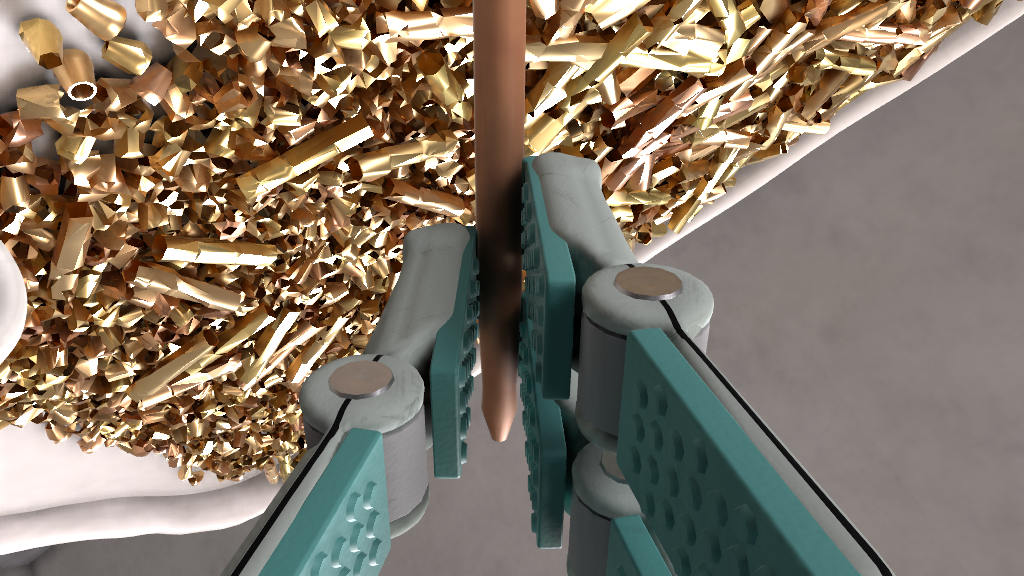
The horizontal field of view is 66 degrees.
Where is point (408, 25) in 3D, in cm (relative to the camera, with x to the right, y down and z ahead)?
(-3.2, -8.1, 24.2)

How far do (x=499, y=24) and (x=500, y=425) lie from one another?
0.075m

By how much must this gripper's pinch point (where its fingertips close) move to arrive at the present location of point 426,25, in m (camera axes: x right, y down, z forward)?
(-0.025, -0.086, 0.115)

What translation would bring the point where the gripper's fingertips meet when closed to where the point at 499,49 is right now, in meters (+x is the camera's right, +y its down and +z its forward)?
(0.000, -0.042, -0.007)

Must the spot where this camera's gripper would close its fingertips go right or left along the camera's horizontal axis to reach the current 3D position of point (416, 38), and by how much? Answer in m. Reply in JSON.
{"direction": "left", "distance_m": 0.028}

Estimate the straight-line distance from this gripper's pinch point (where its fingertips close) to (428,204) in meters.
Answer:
0.226

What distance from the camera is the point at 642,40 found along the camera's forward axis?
294 mm

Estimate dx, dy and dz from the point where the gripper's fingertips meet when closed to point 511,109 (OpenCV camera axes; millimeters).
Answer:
(2, -33, -3)

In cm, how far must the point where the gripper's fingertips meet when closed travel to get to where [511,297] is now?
1.2

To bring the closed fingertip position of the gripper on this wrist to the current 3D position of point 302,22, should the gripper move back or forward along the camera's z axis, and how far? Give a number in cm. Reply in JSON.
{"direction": "forward", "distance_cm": 10.3}

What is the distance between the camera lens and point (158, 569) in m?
1.741

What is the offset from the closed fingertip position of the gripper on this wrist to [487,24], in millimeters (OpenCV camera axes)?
(-2, -45, -9)

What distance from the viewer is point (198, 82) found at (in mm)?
236

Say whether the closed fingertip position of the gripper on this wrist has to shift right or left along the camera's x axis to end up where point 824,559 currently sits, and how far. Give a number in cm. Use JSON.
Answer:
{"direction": "right", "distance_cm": 2.4}

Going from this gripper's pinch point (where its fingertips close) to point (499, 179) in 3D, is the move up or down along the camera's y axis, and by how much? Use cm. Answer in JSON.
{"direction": "up", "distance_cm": 2.2}

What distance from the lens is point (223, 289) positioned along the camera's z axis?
32.4 cm

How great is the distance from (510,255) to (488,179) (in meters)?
0.014

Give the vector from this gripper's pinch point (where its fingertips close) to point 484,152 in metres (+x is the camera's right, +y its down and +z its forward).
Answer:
(-0.003, -0.027, 0.000)

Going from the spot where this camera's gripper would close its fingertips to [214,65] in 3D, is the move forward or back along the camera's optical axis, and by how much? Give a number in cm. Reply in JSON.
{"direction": "forward", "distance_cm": 10.9}
